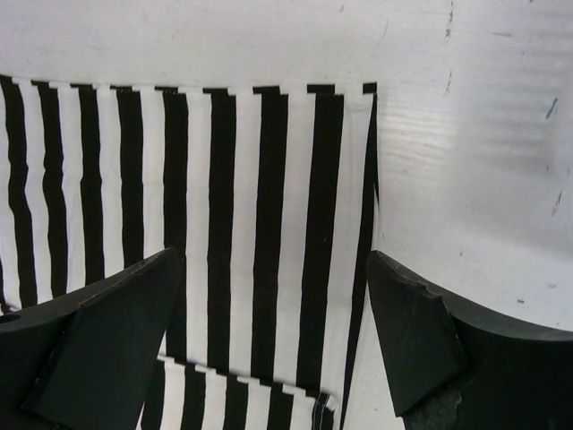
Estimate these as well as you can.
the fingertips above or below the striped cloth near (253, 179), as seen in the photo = below
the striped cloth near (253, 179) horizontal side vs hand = left
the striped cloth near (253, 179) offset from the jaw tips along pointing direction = 11 cm
